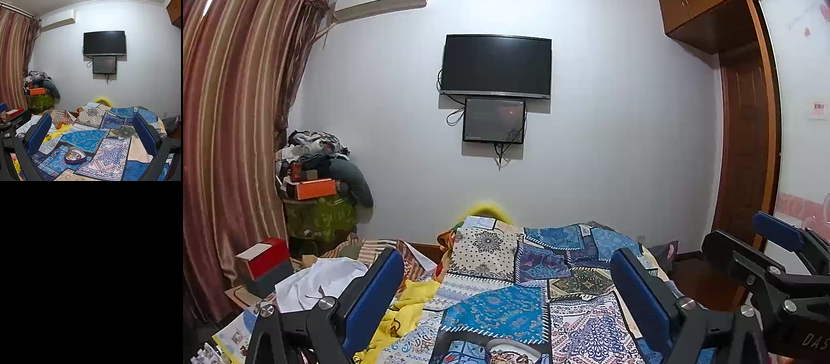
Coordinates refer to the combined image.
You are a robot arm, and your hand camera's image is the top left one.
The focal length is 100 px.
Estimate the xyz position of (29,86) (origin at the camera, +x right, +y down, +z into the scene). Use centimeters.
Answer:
(-114.7, -7.6, 160.3)

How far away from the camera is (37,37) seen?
6.415 feet

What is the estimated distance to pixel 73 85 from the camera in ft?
6.087

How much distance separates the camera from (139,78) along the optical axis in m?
1.500

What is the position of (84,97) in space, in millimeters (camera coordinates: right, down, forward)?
(-122, 128, 1837)

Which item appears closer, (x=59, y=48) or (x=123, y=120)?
(x=123, y=120)

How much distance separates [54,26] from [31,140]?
2.352m

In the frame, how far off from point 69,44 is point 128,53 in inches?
44.52

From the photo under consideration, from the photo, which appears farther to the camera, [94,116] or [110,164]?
[94,116]

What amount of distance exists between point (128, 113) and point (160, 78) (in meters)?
1.026

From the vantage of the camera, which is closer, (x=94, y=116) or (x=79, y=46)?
(x=94, y=116)

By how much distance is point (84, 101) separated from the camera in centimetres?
185.1

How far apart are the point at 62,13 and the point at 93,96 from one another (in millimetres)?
1835

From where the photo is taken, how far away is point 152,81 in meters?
1.437

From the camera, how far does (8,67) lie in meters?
1.343

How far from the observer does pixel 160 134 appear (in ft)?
0.238

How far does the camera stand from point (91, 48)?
1.577 meters
